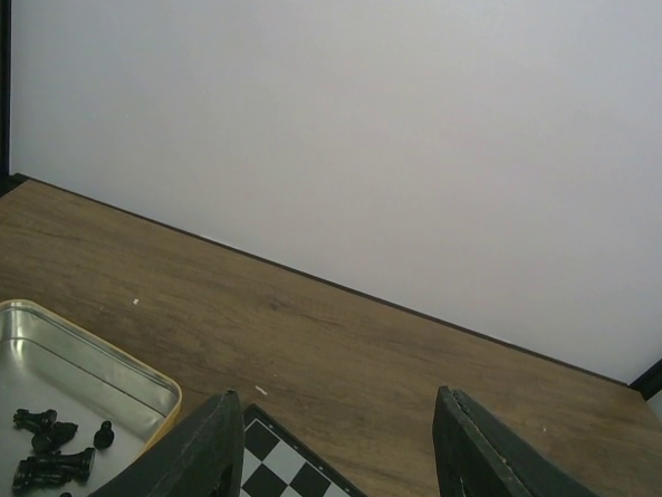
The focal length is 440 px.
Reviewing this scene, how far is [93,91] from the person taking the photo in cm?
58.1

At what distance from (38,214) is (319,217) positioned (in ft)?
1.237

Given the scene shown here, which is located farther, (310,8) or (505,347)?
(505,347)

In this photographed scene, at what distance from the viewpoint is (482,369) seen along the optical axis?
2.239 ft

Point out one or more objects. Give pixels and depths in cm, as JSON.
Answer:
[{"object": "gold-rimmed tin", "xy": [98, 361], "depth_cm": 40.2}, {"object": "gold tin", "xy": [121, 372], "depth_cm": 39.9}]

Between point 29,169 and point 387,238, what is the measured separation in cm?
54.2

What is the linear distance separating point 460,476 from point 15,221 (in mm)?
626

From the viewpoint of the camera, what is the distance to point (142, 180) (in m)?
0.646

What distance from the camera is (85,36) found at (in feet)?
1.791

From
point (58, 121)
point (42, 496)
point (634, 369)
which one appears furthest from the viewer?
point (634, 369)

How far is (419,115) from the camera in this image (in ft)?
1.940

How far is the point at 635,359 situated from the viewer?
83.2cm

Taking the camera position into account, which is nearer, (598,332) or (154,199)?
(154,199)

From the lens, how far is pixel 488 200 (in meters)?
0.657

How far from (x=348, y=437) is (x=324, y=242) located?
0.311 meters

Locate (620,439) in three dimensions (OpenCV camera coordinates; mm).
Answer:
(460, 303, 673)

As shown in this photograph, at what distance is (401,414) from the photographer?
0.538 metres

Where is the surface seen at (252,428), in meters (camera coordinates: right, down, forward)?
(-0.076, 0.176, 0.424)
